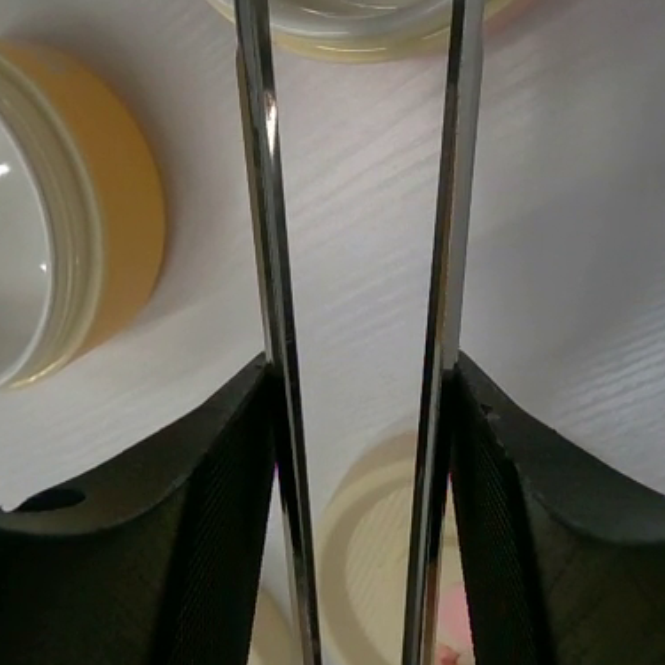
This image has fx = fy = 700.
Please report the distance between the fingertips and the empty orange bowl at (112, 192).
A: 6.5 centimeters B: 3.9 centimeters C: 2.4 centimeters D: 10.7 centimeters

D

